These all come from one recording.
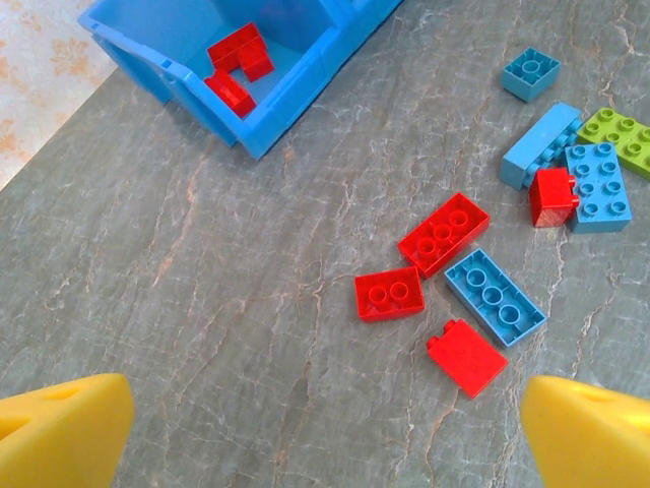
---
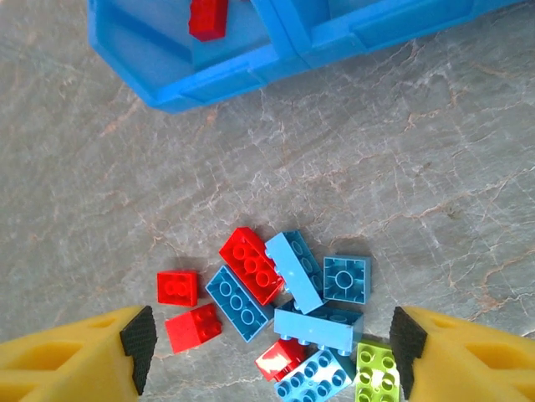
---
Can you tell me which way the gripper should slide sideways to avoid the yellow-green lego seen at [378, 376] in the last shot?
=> left
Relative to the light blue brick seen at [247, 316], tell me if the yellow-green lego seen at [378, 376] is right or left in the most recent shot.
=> right
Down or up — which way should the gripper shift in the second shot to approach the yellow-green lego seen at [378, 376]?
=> down
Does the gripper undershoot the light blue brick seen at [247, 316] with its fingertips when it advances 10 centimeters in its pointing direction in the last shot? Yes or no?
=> yes
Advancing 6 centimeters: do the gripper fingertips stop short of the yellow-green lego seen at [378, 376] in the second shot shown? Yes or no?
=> yes
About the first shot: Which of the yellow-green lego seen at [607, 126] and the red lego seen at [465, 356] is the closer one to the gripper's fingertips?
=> the red lego
